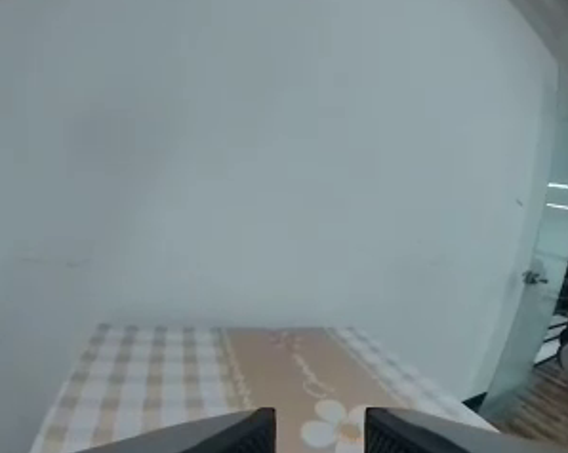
closer to camera (the spot at pixel x=147, y=168 vs the spot at pixel x=363, y=334) = The spot at pixel x=147, y=168
the spot at pixel x=471, y=23 z-depth = 40 inches
the spot at pixel x=458, y=25 camera distance = 39 inches
